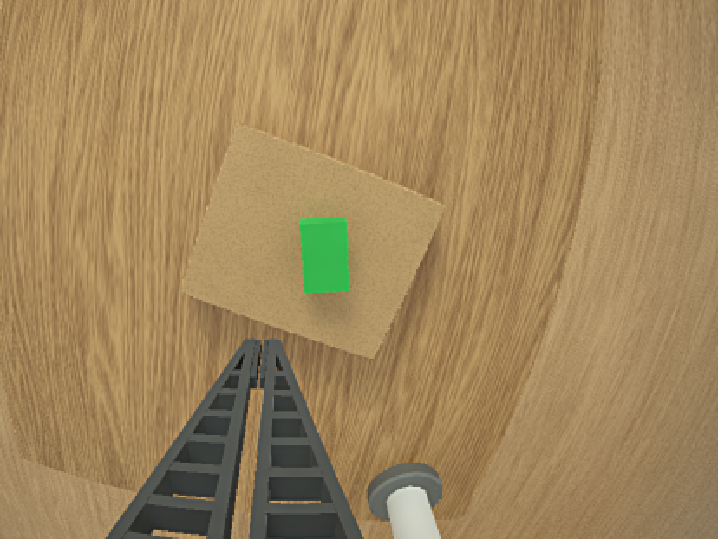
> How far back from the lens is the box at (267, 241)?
33.2cm, roughly.
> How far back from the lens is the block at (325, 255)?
32.2cm, roughly.
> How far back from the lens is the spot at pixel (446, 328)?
41.9cm, roughly.
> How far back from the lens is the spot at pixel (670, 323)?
136.1cm, roughly.
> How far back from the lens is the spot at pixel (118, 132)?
31.7cm, roughly.
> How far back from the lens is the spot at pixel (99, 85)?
30.1cm, roughly.
